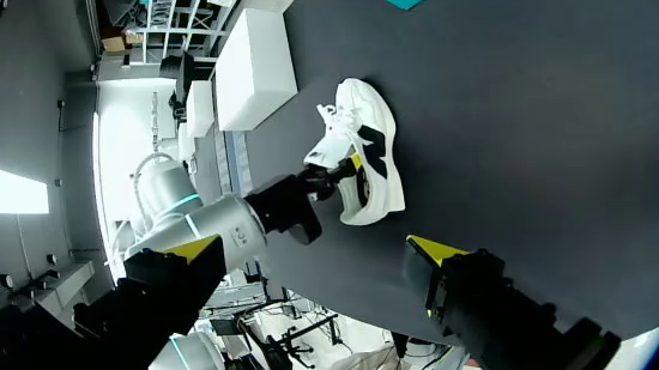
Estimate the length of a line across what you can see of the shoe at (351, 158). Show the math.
Actual size ≈ 27.4 cm
Edge pixels: (342, 82), (359, 224)
Apparent size = √((359 − 342)² + (224 − 82)²) = 143 px
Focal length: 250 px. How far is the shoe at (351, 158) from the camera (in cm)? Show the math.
Distance = focal length × actual size ÷ apparent size = 250 × 27.4 ÷ 143 = 47.9 cm
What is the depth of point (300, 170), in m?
0.751
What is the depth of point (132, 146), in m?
3.742
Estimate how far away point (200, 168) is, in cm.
214.3
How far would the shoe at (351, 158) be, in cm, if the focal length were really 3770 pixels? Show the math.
Distance = focal length × actual size ÷ apparent size = 3770 × 27.4 ÷ 143 = 722.4 cm
